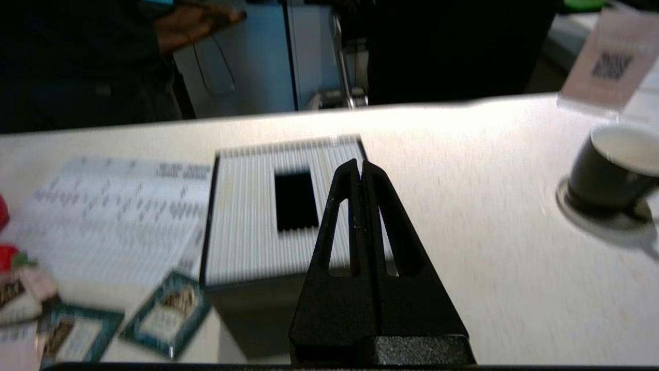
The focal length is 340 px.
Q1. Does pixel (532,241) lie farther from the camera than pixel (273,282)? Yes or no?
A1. Yes.

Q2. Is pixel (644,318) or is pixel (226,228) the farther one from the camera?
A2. pixel (644,318)

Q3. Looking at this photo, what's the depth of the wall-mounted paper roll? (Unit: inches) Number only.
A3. No wall-mounted paper roll visible.

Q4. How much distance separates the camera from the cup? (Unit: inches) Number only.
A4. 14.8

